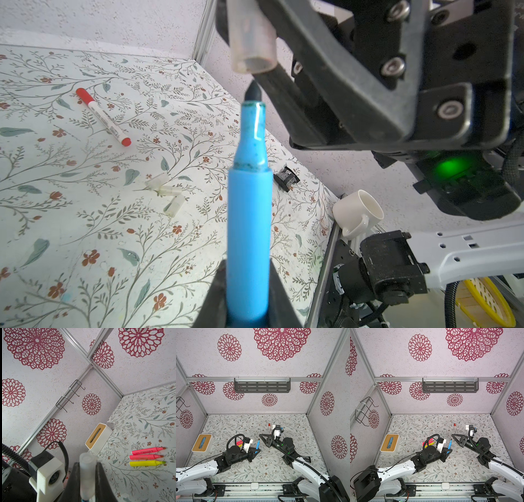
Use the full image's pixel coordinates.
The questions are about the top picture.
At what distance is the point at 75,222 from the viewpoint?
220 mm

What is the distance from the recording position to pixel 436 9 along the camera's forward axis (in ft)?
0.299

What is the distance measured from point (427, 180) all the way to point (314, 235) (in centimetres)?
30.6

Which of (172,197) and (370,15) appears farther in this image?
(172,197)

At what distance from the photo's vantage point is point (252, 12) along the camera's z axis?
5.6cm

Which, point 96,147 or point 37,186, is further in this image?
point 96,147

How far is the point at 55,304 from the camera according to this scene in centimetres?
17.3

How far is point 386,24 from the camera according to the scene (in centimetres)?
8.0

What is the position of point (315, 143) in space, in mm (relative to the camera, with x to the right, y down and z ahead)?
(30, -11, 111)

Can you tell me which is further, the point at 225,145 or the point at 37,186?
the point at 225,145

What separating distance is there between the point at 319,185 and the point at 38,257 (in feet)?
1.945

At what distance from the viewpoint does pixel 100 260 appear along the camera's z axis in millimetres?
213

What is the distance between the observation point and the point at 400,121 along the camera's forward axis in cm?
7.7

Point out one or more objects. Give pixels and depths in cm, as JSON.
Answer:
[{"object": "white pen", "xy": [102, 116], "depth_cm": 31.8}, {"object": "blue pen", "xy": [248, 217], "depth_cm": 5.8}, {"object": "table", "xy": [83, 243], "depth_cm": 21.3}, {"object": "glossy white mug", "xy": [357, 213], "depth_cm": 47.3}]

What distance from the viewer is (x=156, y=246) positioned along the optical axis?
0.837 ft

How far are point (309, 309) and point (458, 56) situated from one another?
0.365 m

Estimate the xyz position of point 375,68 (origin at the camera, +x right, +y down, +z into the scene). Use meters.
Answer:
(0.047, -0.038, 0.082)

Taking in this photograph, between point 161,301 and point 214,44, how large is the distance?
2.490ft
